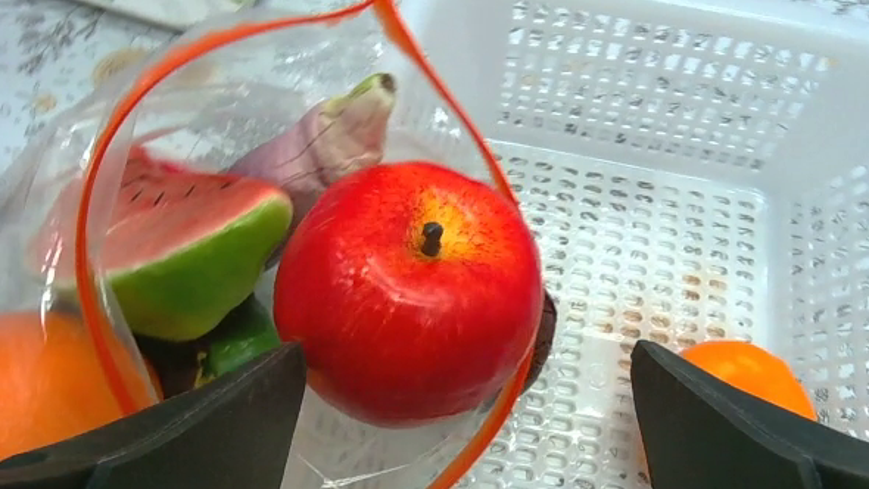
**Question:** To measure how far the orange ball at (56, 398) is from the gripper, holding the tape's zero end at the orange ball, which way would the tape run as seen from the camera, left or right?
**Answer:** right

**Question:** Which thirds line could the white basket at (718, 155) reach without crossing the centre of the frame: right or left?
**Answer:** right

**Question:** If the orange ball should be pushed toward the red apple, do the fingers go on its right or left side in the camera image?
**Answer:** left

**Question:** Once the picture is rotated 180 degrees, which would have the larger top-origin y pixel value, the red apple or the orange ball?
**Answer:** the red apple

